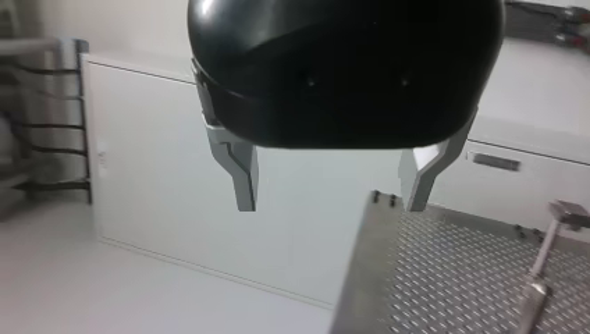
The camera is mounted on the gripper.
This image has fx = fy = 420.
[request] Of the two, pixel (160, 116) and the post seen at (537, 292), which one is farther back?
[reply] pixel (160, 116)
[request] how far away is the post seen at (537, 292) from pixel (521, 287)
(Unit: meters)
[reply] 0.33m
[request] Distance from camera to pixel (117, 206): does it exceed 1m? True or false?
[reply] true
